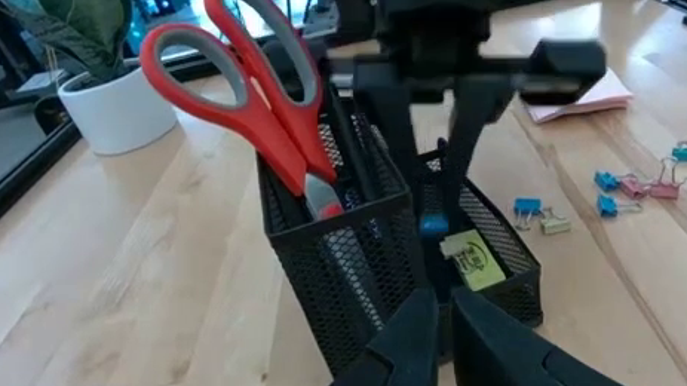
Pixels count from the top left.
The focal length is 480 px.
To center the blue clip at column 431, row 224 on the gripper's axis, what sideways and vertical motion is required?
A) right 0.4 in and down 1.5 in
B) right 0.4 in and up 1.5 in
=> A
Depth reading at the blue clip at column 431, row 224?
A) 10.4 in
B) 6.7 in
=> A
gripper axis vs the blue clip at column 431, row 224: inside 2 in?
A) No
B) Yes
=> B
